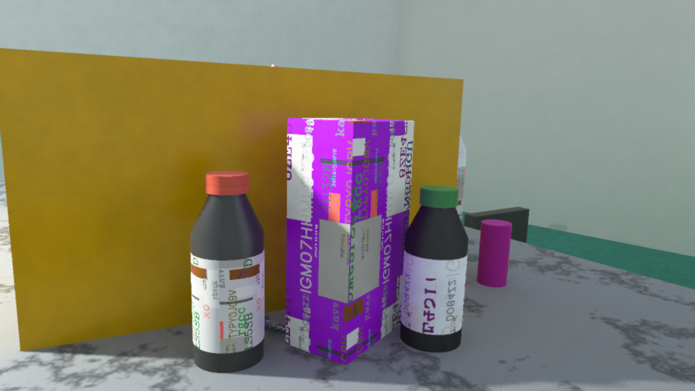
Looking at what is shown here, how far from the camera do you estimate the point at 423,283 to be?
37.9cm

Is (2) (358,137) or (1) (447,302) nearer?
(2) (358,137)

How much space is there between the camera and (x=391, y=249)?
0.40 meters

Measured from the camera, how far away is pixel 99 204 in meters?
0.38

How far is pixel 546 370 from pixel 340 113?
0.888 feet

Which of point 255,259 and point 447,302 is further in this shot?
point 447,302

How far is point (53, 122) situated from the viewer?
35.4 cm

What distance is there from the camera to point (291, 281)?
38.1 centimetres

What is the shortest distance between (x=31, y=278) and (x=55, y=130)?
4.38 inches

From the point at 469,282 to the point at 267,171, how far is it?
0.27 m

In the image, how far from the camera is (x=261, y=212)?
1.426 ft

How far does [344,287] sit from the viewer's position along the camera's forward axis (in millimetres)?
353

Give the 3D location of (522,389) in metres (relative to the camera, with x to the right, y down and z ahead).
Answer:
(0.120, 0.133, 0.339)

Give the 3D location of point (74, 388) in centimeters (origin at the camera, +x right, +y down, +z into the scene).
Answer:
(-18.0, 12.7, 32.4)

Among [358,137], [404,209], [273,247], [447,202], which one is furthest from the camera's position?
[273,247]

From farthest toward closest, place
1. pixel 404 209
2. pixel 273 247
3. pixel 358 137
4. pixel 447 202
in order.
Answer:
pixel 273 247 > pixel 404 209 > pixel 447 202 > pixel 358 137

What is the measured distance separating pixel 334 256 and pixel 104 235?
182 mm

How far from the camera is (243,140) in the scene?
16.42 inches

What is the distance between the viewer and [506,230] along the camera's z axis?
52.6 cm

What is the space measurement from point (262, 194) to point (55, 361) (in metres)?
0.20

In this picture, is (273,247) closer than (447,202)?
No

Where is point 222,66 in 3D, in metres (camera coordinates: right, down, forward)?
(-0.102, -0.105, 0.399)

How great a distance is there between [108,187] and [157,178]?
3.6 cm
